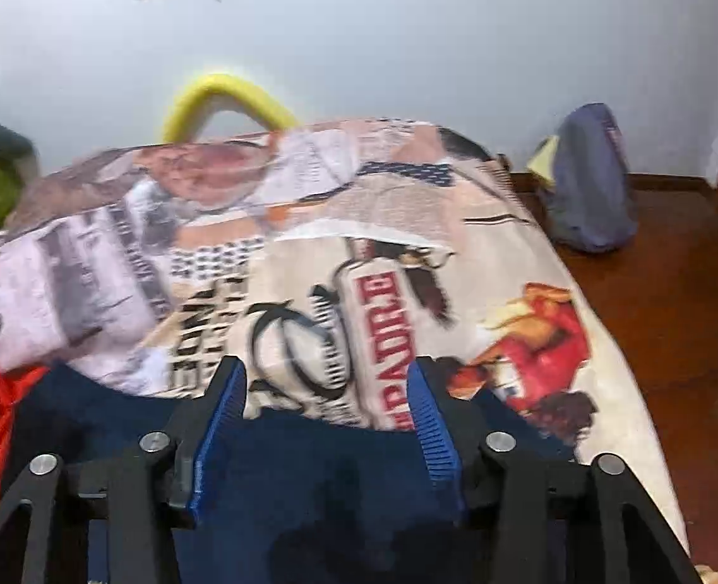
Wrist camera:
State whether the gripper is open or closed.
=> The gripper is open.
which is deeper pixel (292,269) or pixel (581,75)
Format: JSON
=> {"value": "pixel (581,75)"}
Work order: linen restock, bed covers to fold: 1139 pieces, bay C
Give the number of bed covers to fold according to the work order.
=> The work order calls for 1139 pieces.
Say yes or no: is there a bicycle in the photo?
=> No, there is no bicycle in the photo.
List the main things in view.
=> Printed fabric, dark blue cloth, greyish bag, yellow curved object, gripper
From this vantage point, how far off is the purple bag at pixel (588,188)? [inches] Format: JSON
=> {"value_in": 40.3}
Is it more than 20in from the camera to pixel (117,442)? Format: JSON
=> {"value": false}
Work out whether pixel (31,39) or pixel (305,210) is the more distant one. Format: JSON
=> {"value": "pixel (31,39)"}
